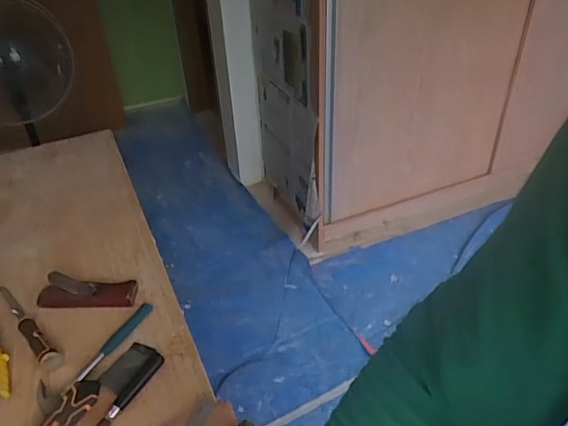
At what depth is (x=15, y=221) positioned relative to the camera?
4.064 feet

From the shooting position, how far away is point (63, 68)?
1.952m

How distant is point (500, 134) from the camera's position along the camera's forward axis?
208.2 centimetres

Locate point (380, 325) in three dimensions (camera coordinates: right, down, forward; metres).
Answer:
(0.321, 0.373, 1.635)

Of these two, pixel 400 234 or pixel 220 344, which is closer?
pixel 220 344

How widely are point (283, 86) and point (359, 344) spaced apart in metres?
0.941

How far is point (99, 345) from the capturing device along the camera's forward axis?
2.960ft

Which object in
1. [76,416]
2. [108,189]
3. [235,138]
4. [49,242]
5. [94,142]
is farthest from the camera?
[235,138]

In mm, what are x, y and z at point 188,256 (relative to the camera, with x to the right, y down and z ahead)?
(-391, 180, 2015)

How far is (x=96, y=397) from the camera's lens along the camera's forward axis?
0.780 meters

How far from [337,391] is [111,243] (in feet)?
2.668

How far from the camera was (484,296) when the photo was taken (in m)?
0.260

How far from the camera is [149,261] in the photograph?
105.5 centimetres

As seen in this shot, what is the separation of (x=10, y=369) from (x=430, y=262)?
143.8 centimetres

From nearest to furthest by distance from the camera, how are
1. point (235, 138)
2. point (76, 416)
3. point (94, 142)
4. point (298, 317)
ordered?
1. point (76, 416)
2. point (94, 142)
3. point (298, 317)
4. point (235, 138)

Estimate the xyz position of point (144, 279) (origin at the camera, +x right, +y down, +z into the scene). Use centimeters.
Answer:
(-28.9, 13.8, 101.6)

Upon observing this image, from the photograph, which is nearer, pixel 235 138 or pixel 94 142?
pixel 94 142

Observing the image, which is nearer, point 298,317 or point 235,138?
point 298,317

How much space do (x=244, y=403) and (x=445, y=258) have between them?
920 mm

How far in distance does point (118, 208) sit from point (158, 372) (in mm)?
550

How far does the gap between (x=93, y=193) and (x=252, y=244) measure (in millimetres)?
862

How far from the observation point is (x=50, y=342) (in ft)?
2.884

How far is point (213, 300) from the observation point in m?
1.799
